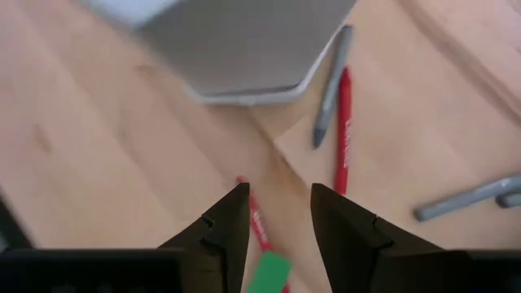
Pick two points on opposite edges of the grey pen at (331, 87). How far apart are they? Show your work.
Real span ≈ 8.8 cm
Opposite edges: (316, 148), (347, 25)
Apparent span = √((347 − 316)² + (148 − 25)²) = 127 px
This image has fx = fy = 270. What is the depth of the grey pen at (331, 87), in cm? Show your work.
Depth = focal length × real span ÷ apparent span = 270 × 8.8 ÷ 127 = 18.7 cm
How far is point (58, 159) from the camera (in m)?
0.204
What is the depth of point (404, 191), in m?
0.173
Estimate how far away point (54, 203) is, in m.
0.202
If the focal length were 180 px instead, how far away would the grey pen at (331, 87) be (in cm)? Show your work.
Depth = focal length × real span ÷ apparent span = 180 × 8.8 ÷ 127 = 12.5 cm
